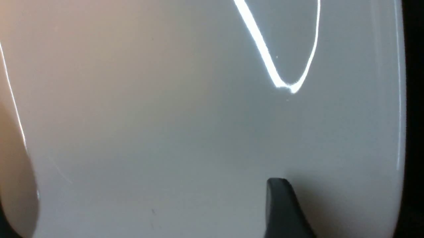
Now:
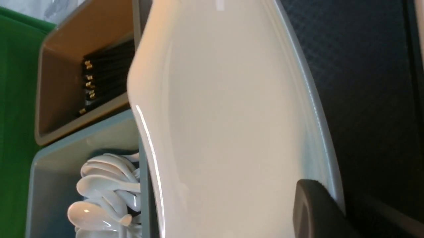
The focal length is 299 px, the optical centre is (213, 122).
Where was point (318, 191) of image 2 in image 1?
on the gripper
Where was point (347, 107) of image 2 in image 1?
out of view
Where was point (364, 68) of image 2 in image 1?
out of view
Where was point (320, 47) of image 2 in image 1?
out of view
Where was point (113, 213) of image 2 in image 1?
out of view
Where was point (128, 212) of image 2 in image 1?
out of view
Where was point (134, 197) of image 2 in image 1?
out of view
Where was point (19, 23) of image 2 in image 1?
out of view
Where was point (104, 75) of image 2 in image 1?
out of view
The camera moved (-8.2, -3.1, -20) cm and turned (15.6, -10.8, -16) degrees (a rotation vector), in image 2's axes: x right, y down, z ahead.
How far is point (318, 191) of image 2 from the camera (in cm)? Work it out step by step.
In image 1: it moves with the camera, so can't triangulate
Depth by eye ≈ 10.3 cm
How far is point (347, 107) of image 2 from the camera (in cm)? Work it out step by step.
In image 1: out of view, so can't triangulate
Depth by eye ≈ 30.7 cm
